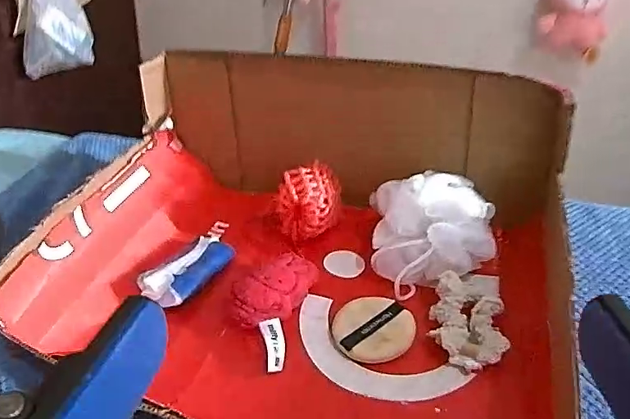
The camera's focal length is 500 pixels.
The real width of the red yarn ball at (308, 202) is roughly five centimetres.
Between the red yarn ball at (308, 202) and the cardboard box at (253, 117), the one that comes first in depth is the red yarn ball.
